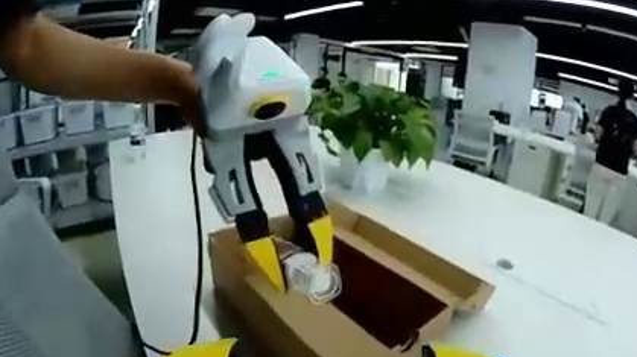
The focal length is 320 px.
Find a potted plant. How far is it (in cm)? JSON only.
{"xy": [382, 126], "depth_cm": 78.2}
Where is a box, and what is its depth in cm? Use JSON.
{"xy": [344, 351], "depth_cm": 35.2}
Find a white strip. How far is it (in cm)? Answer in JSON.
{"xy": [344, 5], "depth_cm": 492.0}
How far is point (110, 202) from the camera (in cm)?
217.8
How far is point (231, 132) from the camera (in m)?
0.224
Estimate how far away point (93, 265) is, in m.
1.637
